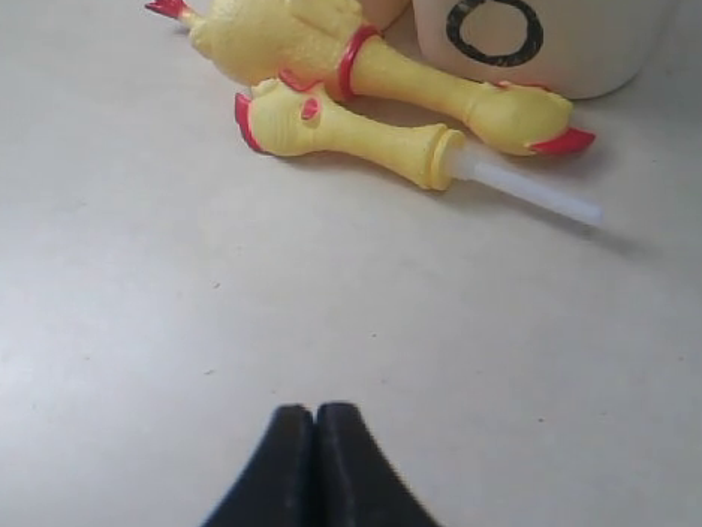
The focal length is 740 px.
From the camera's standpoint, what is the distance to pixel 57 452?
1.302 feet

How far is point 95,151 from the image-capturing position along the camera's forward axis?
1.787 feet

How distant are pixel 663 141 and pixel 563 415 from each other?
0.202 metres

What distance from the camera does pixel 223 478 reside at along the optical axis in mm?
375

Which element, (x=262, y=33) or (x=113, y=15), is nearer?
(x=262, y=33)

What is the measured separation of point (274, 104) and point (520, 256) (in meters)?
0.191

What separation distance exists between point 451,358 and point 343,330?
0.205 ft

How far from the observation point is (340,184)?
0.488 m

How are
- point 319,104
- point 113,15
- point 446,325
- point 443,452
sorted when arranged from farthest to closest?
point 113,15 > point 319,104 > point 446,325 > point 443,452

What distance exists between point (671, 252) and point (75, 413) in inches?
13.57

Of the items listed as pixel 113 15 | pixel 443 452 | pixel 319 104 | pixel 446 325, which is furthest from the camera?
pixel 113 15

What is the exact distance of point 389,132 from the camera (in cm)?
46.7

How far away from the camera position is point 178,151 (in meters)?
0.531

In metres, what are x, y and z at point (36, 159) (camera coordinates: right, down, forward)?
(-0.238, -0.079, 0.549)

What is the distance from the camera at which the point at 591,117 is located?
0.494m

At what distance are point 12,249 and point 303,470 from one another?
46.1 centimetres

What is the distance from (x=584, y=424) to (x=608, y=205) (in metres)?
0.143

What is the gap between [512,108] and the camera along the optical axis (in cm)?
46.2

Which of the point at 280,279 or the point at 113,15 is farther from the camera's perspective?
the point at 113,15

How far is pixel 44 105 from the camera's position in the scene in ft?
1.932

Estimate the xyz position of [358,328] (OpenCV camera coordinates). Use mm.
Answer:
(4, 37, 419)

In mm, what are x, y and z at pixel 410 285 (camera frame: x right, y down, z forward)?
(35, 13, 432)

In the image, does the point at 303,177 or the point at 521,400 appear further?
the point at 303,177
